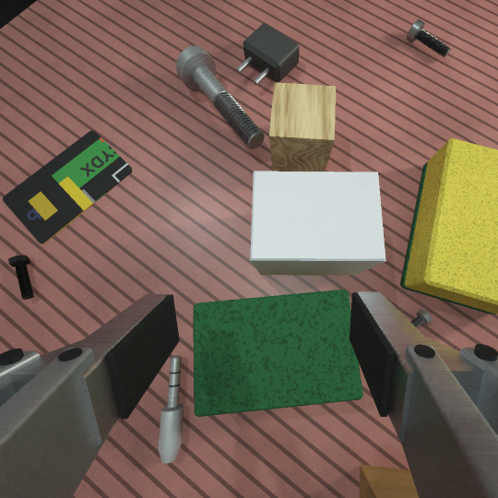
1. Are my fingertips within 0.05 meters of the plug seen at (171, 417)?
No
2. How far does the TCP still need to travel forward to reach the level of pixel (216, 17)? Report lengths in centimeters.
Estimated 19.3 centimeters.
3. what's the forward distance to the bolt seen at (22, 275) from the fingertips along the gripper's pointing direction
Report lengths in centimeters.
Close to 7.0 centimeters.
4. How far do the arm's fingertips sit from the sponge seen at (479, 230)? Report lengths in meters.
Close to 0.144 meters.
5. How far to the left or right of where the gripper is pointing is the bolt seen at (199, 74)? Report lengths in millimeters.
Estimate: 58 millimeters to the left.
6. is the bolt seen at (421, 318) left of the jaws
No
